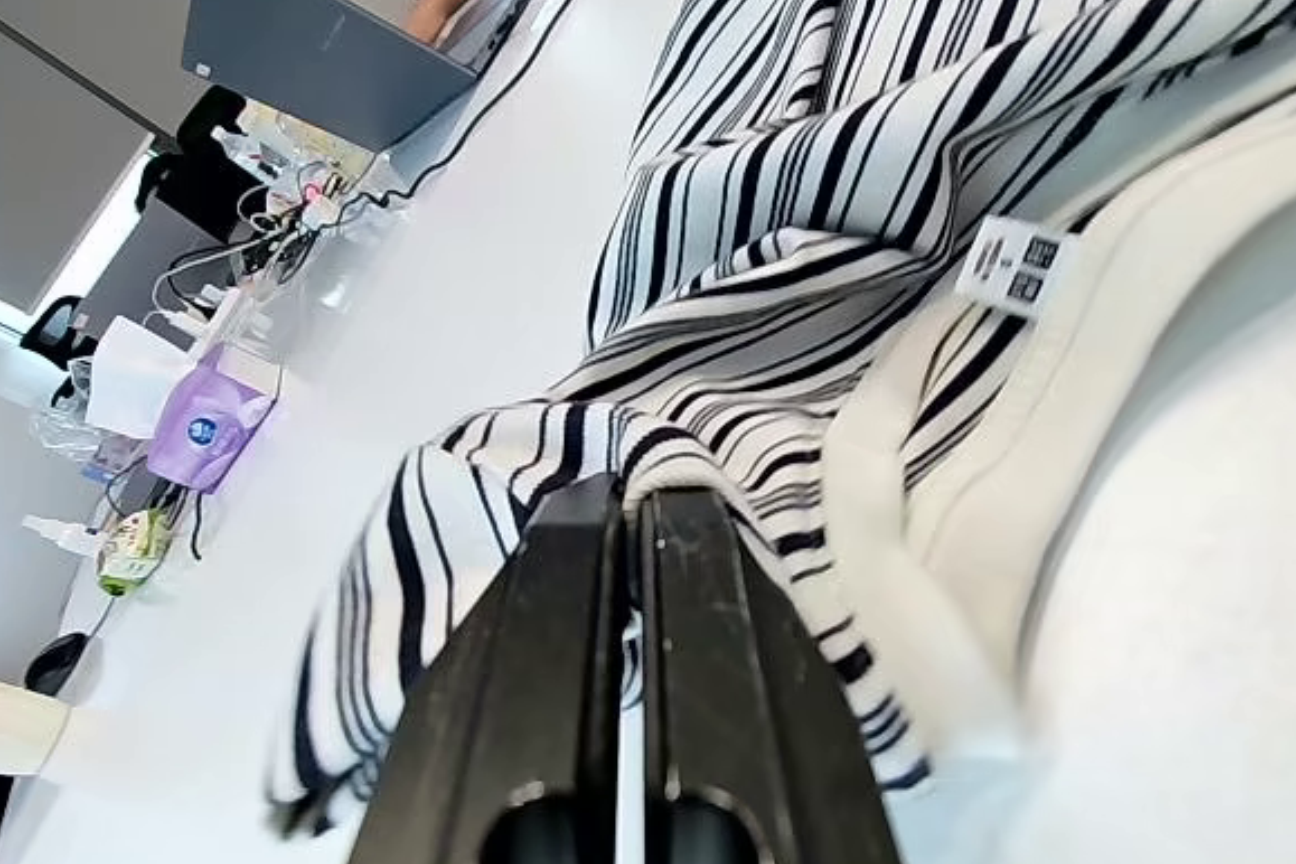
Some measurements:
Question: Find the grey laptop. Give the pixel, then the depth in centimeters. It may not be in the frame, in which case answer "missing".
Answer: [325, 63], 74.4 cm

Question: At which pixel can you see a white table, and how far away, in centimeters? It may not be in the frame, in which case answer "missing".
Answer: [495, 314], 37.8 cm

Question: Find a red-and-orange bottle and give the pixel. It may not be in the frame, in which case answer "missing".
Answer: missing

